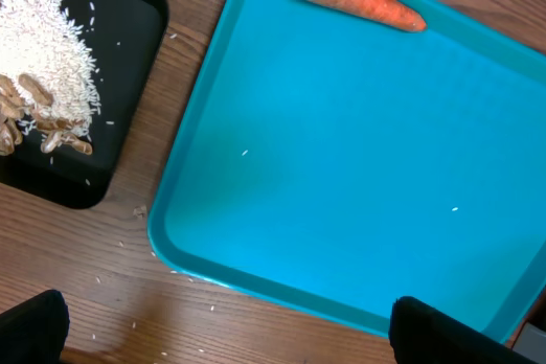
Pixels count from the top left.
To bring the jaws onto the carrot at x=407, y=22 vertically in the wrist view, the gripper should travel 7 centimeters up.
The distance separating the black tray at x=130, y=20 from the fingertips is 26 centimeters.
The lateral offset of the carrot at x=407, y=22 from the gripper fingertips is 15 centimeters right.
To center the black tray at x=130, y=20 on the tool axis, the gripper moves 8 centimeters left and 7 centimeters up.
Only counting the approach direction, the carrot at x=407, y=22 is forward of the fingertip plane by 24 centimeters.
